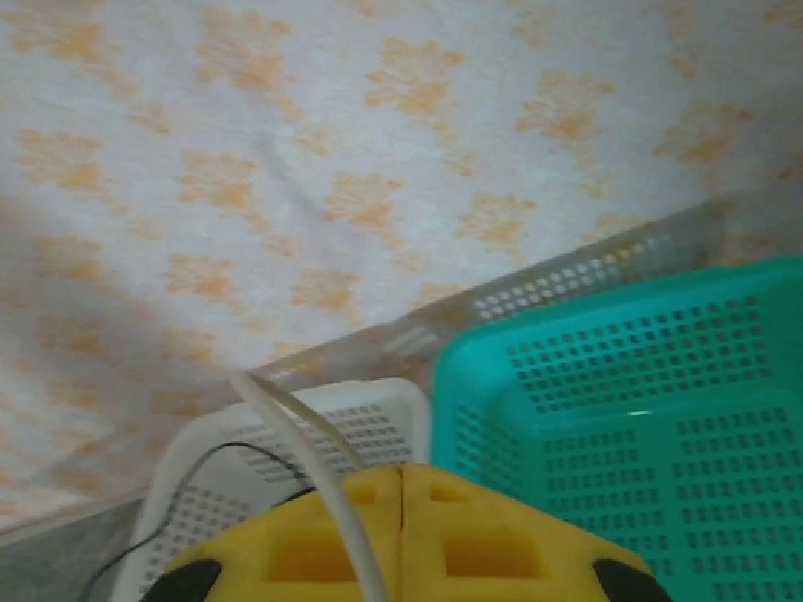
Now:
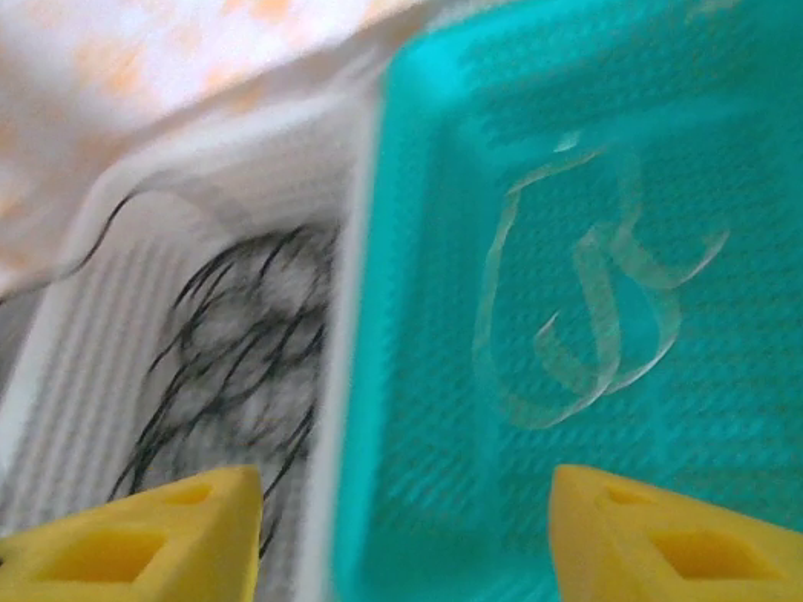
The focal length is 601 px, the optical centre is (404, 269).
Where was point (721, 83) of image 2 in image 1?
[747, 373]
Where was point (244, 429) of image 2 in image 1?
out of view
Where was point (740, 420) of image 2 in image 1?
out of view
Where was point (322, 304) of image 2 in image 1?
hidden
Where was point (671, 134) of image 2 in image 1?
[706, 415]
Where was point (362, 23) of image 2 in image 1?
[414, 306]
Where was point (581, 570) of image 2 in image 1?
on the gripper
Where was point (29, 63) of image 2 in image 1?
[122, 345]
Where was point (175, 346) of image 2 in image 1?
hidden
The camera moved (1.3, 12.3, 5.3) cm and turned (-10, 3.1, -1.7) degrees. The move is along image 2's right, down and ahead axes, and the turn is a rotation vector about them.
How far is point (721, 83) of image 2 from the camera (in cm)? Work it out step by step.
Same point in image 1: (747, 373)
Lens distortion: small
Without the rotation = (747, 373) rotated by (10, -3.1, 1.7) degrees = (699, 275)
Disparity in y = 275 − 83 = 192 px
Pixels from centre = 275 − 269 = 6 px
Depth = (focal length × move down − pixels from centre × move ahead) / disparity = (601 × 12.3 − 6 × 5.3) / 192 = (7392.3 − 31.8) / 192 = 7360.5 / 192 = 38.3 cm
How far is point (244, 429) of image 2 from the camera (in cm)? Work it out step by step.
Same point in image 1: out of view, so can't triangulate
Estimated depth ≈ 42.2 cm
